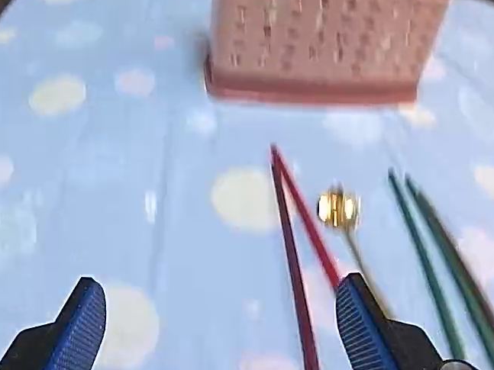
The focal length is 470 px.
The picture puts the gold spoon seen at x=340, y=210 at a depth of 11.1 in.
